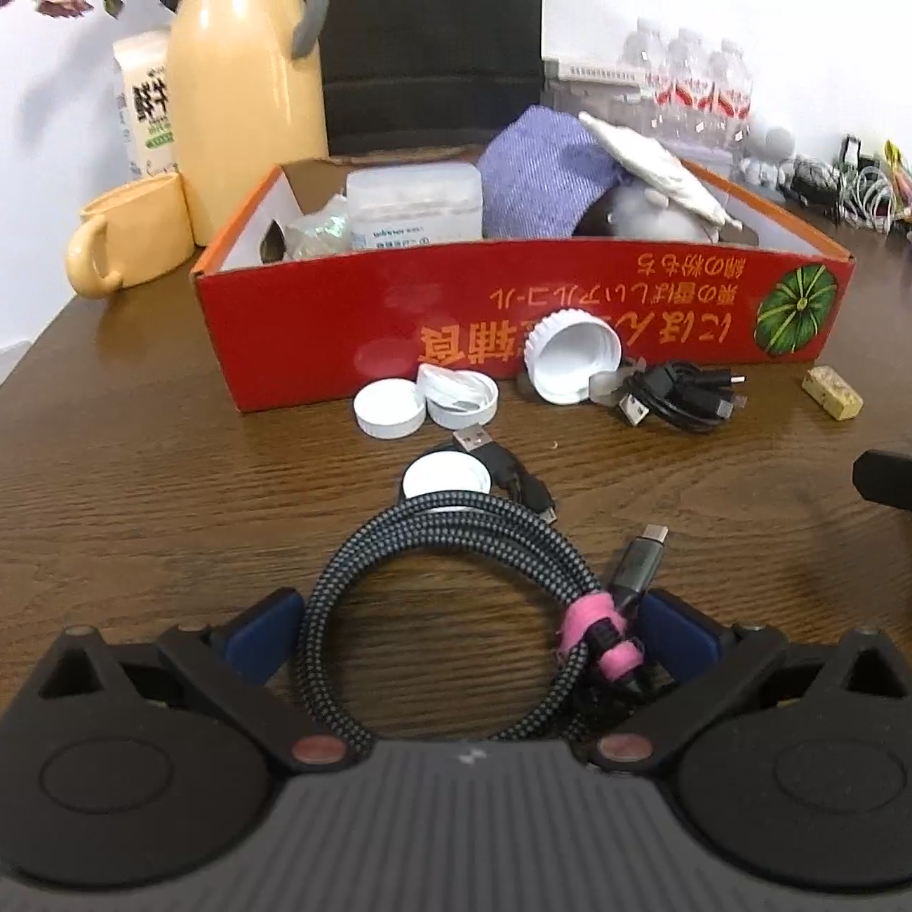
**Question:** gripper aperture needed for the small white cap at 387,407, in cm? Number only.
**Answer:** 2.9

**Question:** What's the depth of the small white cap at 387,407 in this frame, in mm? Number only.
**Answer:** 214

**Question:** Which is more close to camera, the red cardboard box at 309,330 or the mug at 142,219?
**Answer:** red cardboard box

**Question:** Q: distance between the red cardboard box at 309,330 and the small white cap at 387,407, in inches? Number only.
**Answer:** 1.8

